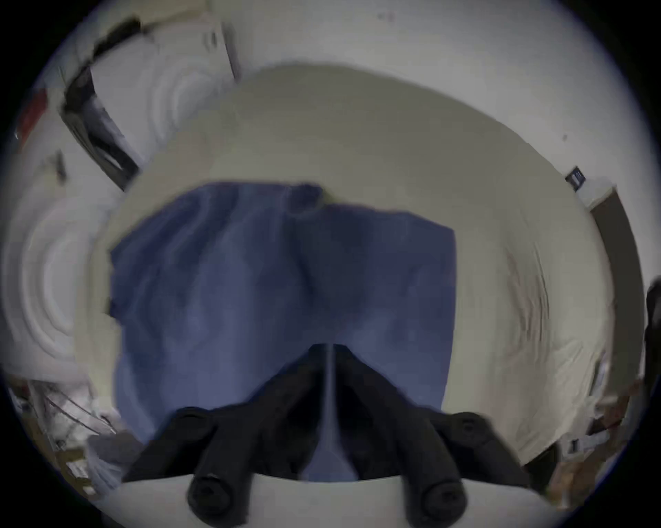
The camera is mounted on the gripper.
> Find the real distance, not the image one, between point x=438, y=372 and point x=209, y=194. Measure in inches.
12.5 inches.
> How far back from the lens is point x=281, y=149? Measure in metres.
0.242 metres.
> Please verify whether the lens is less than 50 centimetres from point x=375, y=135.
Yes.
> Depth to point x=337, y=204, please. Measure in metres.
0.209 metres.
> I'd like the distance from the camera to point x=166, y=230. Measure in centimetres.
17.7 centimetres.
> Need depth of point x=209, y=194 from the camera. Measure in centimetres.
19.3 centimetres.
